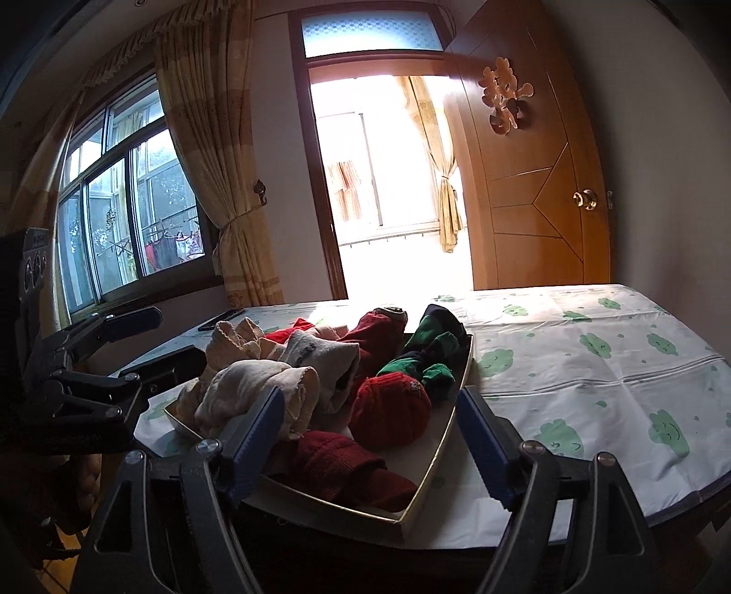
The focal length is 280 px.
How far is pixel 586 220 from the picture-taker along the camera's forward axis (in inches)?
25.07

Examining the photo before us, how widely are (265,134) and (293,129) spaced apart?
0.472 feet

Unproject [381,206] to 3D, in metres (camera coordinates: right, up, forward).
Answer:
(0.133, 1.058, 2.576)

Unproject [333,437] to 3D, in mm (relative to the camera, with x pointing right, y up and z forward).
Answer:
(-25, -87, 187)

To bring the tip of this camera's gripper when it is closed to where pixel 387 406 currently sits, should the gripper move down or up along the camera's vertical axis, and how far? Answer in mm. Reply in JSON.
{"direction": "down", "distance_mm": 32}

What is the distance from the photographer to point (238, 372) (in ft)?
0.666

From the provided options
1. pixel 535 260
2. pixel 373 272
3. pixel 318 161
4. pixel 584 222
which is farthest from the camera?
pixel 373 272

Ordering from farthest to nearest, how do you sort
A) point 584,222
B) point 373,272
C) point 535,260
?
point 373,272
point 535,260
point 584,222

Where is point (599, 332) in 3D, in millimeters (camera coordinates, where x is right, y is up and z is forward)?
(330, -24, 300)

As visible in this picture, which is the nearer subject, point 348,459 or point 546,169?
point 348,459

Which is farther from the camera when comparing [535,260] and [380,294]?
[380,294]

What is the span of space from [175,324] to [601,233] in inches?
73.64

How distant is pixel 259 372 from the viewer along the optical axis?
199mm

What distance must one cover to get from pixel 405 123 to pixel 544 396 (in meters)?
2.928

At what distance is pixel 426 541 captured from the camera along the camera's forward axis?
0.405 feet

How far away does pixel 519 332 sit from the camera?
14.25 inches

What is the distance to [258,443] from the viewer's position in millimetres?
81

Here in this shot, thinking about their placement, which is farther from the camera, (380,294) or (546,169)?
(380,294)

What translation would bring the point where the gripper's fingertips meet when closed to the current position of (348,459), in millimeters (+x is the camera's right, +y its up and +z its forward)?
(-13, -55, 34)

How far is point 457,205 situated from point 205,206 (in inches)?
88.64

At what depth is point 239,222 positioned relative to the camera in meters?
1.176

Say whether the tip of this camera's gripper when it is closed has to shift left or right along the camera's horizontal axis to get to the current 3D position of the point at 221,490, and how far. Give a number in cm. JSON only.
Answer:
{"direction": "left", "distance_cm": 3.9}

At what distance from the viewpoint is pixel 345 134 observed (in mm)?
2335

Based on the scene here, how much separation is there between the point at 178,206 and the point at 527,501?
1.770 meters

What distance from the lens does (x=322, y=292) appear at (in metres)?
1.413

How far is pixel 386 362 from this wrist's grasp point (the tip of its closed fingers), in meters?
0.193

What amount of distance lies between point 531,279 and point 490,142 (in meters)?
0.635
